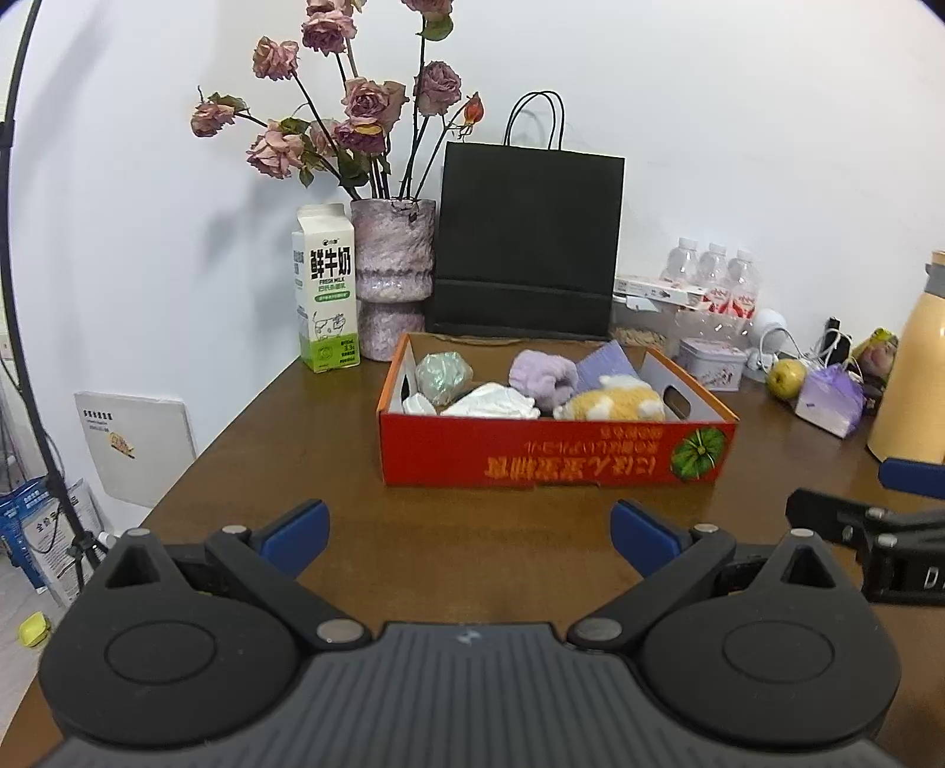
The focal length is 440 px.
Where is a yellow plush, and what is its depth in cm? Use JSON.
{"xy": [625, 398], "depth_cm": 40.0}
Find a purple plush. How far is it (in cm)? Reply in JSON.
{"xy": [543, 377], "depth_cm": 45.8}
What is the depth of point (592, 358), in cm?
55.3
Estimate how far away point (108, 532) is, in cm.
101.6
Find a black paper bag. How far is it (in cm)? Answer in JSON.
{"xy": [530, 222], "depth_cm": 56.9}
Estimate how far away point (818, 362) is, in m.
0.649
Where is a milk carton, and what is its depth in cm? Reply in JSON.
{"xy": [323, 249], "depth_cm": 53.8}
